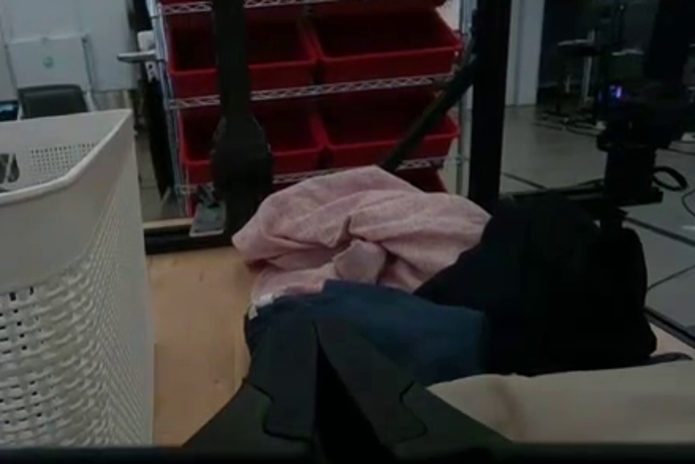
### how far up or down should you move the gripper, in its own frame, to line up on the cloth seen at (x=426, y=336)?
102 millimeters down.

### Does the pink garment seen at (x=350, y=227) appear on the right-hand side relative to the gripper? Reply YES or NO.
YES.

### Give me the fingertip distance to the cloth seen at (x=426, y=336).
227 millimeters.

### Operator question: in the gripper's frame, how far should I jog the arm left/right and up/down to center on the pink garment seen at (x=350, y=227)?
66 millimeters right, then 98 millimeters down.

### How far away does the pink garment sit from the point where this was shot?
524 millimeters.

